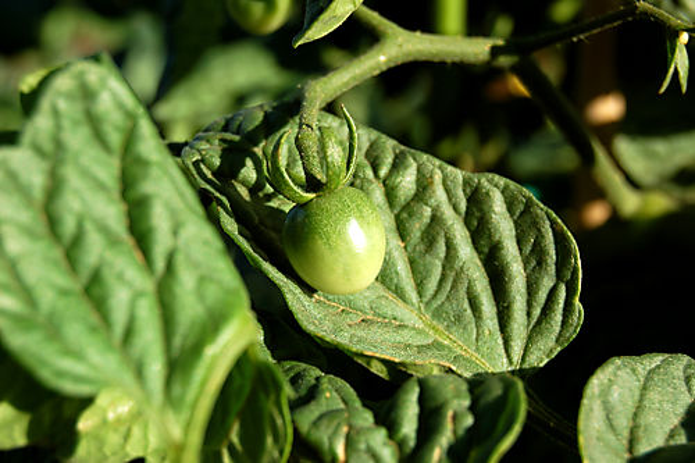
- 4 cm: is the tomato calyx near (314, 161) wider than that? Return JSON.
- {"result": false}
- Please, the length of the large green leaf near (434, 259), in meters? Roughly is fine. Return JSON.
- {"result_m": 0.08}
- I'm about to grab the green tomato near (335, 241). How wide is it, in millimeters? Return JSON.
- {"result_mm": 18}
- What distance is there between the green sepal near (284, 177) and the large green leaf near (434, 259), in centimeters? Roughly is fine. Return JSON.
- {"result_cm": 3}
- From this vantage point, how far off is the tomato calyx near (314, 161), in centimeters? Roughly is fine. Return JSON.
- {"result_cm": 21}
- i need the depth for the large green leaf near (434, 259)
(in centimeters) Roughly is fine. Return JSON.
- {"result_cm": 22}
